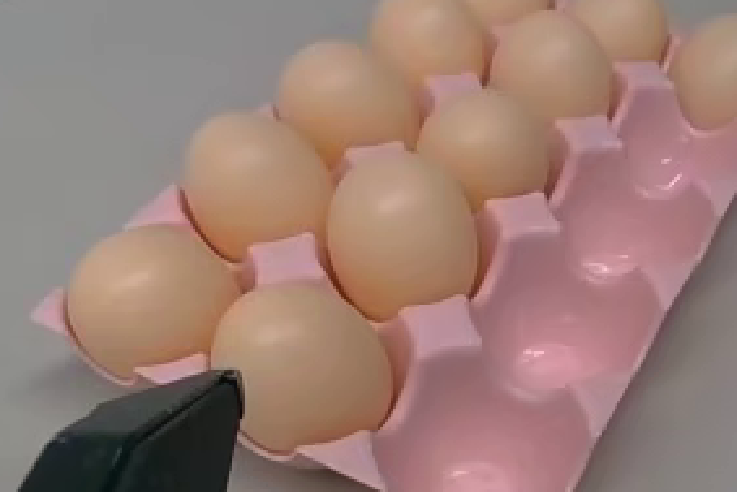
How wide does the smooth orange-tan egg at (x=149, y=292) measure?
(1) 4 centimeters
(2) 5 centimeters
(1) 4 centimeters
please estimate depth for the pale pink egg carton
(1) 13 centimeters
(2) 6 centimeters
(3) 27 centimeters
(3) 27 centimeters
